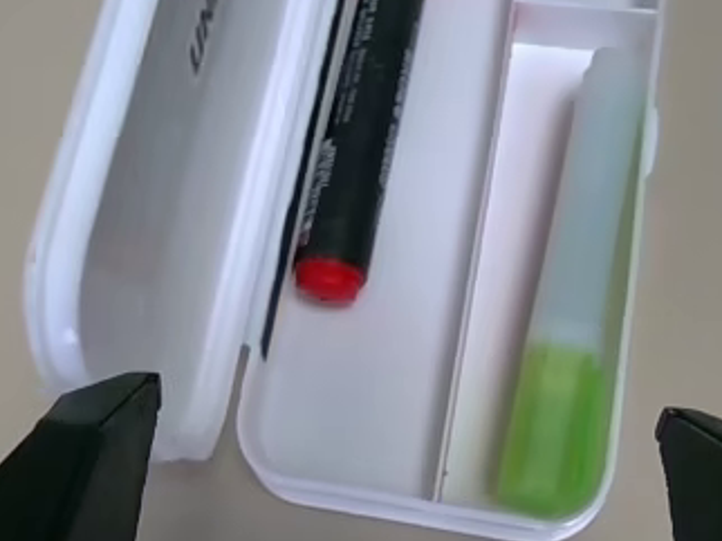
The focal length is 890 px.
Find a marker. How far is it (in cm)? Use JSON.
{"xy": [357, 151], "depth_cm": 22.1}
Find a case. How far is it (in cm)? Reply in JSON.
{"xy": [373, 411], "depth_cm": 21.6}
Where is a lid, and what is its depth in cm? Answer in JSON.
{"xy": [162, 203], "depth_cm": 16.3}
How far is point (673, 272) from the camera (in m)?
0.220
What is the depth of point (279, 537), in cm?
21.2
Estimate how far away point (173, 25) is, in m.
0.156
